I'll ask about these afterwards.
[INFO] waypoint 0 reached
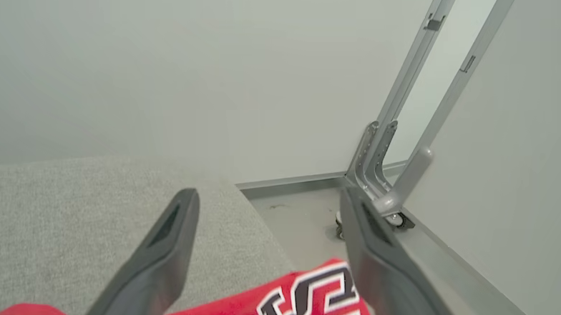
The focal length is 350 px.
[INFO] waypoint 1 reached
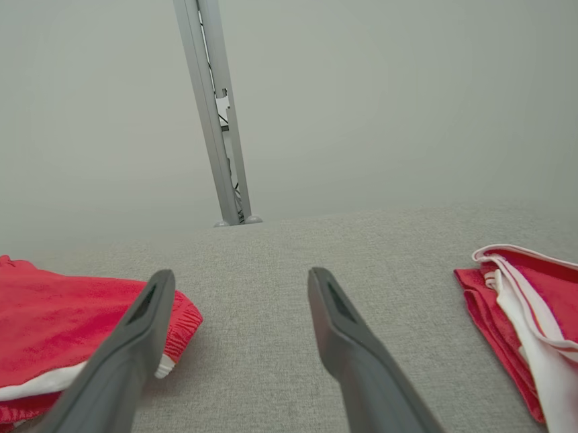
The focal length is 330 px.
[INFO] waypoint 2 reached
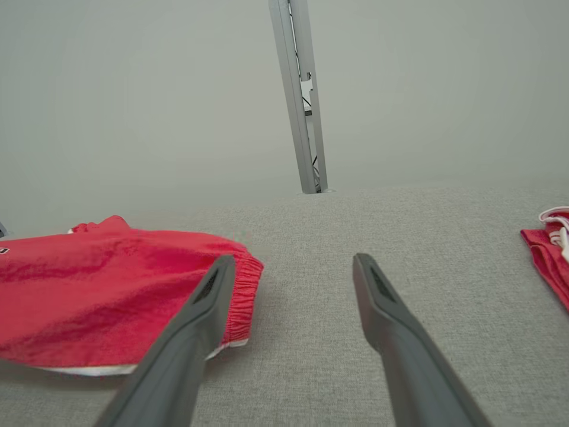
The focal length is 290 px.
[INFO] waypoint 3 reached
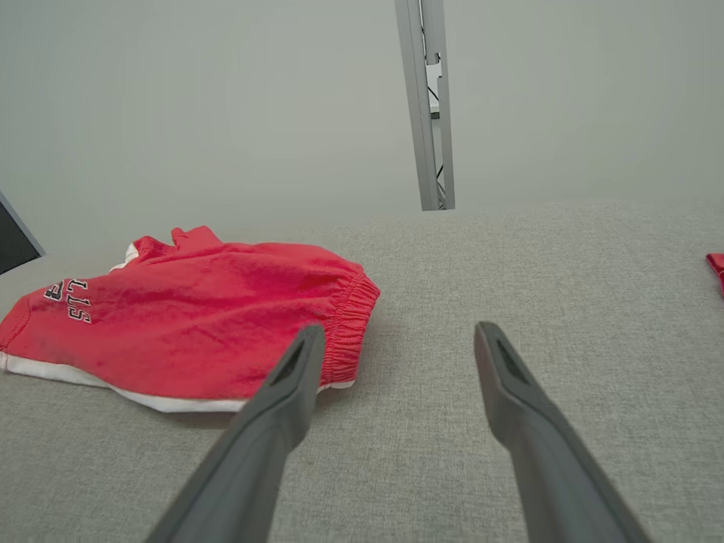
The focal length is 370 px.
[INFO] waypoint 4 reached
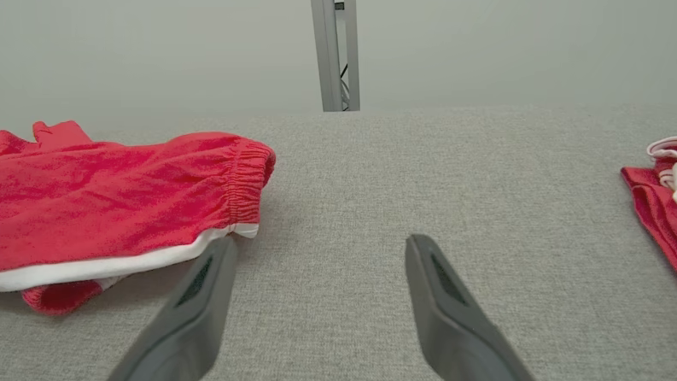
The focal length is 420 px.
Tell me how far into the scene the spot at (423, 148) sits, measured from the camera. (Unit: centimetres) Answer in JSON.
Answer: {"result_cm": 34.2}
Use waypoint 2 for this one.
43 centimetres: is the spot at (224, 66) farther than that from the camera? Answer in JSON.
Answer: {"result": true}
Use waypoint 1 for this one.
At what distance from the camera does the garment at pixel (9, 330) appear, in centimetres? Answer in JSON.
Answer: {"result_cm": 19.7}
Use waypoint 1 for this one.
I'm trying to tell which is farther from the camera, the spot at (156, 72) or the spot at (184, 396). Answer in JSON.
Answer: {"result": "spot at (156, 72)"}
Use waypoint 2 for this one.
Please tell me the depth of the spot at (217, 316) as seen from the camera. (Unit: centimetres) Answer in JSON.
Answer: {"result_cm": 8.2}
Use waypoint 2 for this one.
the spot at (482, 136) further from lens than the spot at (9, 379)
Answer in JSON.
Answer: {"result": true}
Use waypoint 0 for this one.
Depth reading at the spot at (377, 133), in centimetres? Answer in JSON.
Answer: {"result_cm": 88.6}
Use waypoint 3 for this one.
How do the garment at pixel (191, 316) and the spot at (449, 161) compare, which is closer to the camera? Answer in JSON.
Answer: {"result": "garment at pixel (191, 316)"}
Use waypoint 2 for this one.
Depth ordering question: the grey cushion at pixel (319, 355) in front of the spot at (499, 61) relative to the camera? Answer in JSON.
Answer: {"result": true}
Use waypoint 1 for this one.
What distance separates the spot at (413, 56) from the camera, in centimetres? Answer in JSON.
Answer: {"result_cm": 62.3}
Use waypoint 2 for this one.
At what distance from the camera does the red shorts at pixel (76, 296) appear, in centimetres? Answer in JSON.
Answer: {"result_cm": 20.0}
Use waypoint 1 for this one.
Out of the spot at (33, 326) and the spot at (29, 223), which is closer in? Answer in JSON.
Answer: {"result": "spot at (33, 326)"}
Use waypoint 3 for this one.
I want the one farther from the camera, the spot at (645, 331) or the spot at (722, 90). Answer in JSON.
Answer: {"result": "spot at (722, 90)"}
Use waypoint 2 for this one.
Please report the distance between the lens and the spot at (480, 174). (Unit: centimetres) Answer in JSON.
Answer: {"result_cm": 65.7}
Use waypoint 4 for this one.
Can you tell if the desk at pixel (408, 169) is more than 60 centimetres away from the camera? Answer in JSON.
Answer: {"result": false}
